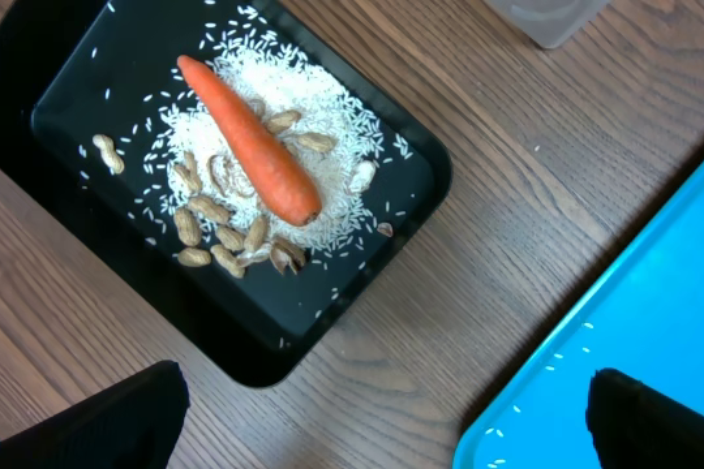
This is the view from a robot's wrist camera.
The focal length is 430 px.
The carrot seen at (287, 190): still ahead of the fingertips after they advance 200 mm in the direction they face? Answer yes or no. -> No
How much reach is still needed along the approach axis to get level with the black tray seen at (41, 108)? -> Roughly 226 mm.
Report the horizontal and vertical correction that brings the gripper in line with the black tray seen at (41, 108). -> 239 mm to the left and 24 mm up, roughly.
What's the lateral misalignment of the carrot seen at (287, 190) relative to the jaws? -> Roughly 56 mm to the left.
